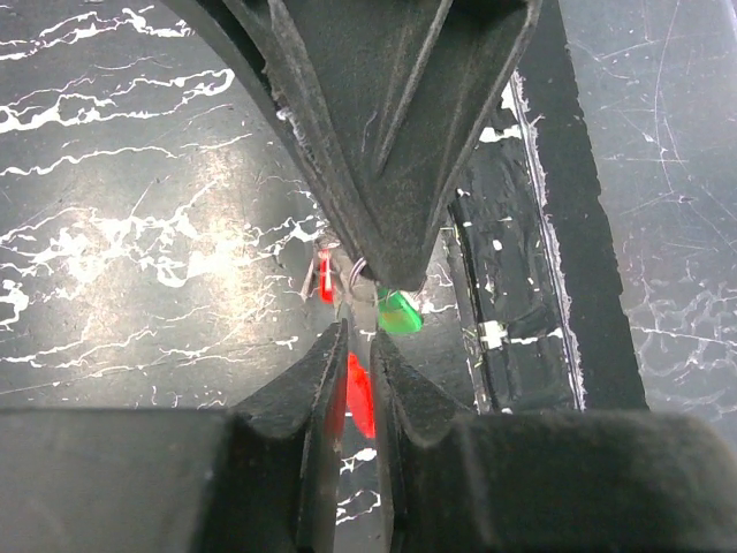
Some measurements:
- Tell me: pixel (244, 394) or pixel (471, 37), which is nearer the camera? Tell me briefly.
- Pixel (471, 37) sits closer.
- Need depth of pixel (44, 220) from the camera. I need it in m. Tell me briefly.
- 0.325 m or so.
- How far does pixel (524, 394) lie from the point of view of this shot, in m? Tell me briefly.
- It's about 0.349 m away.
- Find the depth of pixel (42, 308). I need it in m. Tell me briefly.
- It's about 0.320 m away.
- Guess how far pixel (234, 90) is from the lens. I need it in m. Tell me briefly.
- Maybe 0.344 m.
